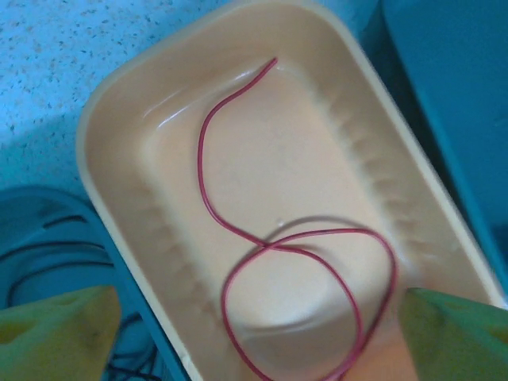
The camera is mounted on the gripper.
**Question:** In the wrist camera's image, what's the vertical gap between the back teal tray at (450, 43) and the gripper's pointing direction (centimetres)? Digits only. Use signs: + is down.
**Answer:** -6.7

**Question:** Please estimate how far the back teal tray at (450, 43) lies ahead of the gripper tips along its pointing axis. Use centimetres. Digits only.
**Answer:** 18.0

**Question:** What is the lateral distance, with direction, from the gripper tips to the back teal tray at (450, 43) (centimetres)? Digits only. Count right as positive.
**Answer:** 13.7

